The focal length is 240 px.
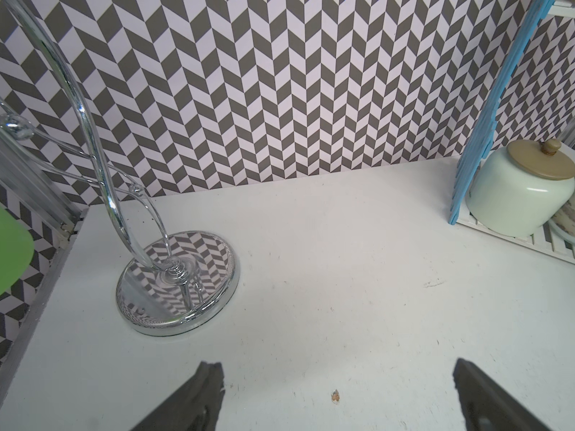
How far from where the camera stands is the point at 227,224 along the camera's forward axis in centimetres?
43.3

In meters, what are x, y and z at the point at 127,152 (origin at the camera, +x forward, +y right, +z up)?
(0.448, -0.253, 0.093)

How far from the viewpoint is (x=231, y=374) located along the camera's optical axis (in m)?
0.281

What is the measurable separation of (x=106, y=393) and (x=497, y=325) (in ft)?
1.580

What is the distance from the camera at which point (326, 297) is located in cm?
33.2

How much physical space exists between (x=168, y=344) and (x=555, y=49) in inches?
33.38

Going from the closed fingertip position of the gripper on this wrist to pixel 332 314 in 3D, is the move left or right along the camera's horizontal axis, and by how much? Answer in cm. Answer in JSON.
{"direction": "right", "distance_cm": 4.7}

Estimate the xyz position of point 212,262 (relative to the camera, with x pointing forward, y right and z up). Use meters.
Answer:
(0.362, -0.103, -0.065)

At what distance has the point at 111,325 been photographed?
33.8 centimetres

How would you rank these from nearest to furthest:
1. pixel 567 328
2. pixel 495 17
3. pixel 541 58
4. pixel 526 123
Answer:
pixel 567 328 → pixel 495 17 → pixel 541 58 → pixel 526 123

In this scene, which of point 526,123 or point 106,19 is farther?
point 526,123

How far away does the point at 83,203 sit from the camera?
1.579 feet

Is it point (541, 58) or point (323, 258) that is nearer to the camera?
point (323, 258)

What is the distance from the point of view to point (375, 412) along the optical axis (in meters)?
0.239

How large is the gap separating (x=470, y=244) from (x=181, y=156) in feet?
1.717

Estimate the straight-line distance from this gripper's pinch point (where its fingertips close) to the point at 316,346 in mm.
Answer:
224

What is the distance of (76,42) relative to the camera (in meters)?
0.357

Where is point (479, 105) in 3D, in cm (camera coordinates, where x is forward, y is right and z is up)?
(48.3, 42.2, 22.7)

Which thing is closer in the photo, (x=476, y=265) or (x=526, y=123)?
(x=476, y=265)

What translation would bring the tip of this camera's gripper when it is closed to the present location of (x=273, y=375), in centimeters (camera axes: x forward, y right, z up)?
(18.5, -3.1, -11.8)

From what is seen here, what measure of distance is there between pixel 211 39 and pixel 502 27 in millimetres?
494

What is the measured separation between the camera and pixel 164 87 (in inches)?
15.57

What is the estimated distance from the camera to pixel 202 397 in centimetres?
7.8

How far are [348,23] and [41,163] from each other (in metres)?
0.498

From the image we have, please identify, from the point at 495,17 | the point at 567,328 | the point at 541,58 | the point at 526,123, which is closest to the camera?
the point at 567,328

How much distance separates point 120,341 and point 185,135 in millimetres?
295

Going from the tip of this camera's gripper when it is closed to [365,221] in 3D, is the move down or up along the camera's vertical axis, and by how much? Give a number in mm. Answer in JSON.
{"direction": "up", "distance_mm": 45}
